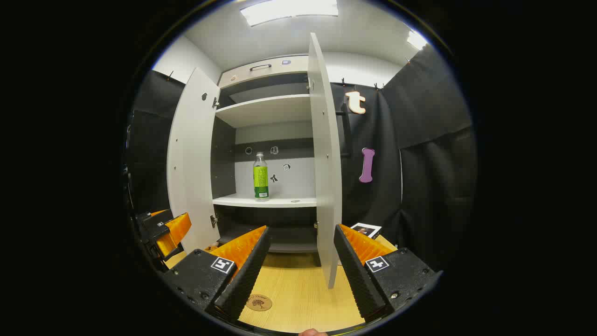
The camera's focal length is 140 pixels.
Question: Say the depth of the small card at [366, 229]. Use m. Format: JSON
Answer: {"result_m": 0.578}

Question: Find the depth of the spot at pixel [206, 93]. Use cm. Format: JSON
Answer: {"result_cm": 38.3}

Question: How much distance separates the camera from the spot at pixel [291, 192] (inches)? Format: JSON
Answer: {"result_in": 30.1}

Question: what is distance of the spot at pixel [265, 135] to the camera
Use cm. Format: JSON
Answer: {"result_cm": 75.0}

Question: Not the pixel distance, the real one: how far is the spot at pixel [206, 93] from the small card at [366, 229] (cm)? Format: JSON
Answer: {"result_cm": 104.3}

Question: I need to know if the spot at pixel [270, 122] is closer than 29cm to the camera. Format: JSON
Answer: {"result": false}

